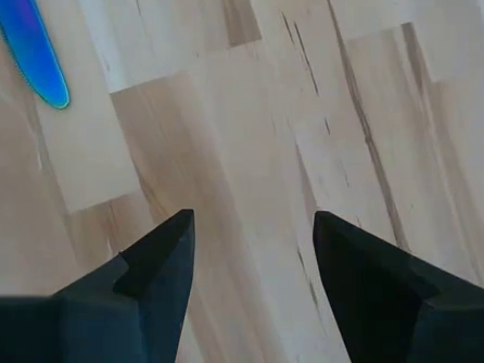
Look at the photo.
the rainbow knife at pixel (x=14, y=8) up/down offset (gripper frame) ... 6.8 cm up
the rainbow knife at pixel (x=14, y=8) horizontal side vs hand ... left
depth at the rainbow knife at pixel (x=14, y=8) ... 17.5 cm
